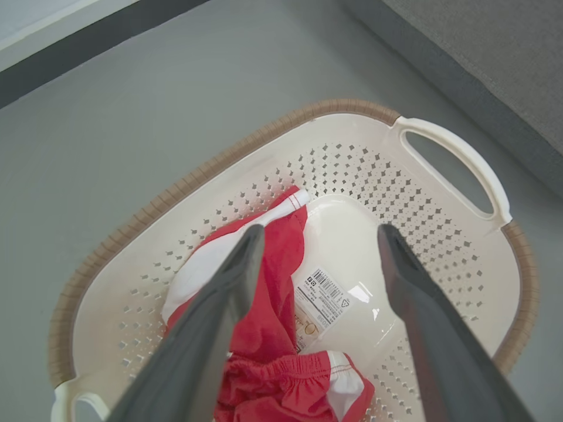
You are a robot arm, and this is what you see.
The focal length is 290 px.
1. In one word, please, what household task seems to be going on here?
Laundry
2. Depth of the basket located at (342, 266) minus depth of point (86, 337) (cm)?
Close to 13.8 centimetres.
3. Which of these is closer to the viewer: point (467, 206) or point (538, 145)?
Point (467, 206), by the look of it.
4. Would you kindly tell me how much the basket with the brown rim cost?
I'm sorry, but I can't tell the basket's price from this photo.
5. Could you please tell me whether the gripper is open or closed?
The gripper is open.
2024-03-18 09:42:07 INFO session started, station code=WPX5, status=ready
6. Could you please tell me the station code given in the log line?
The station code in the log line is WPX5.
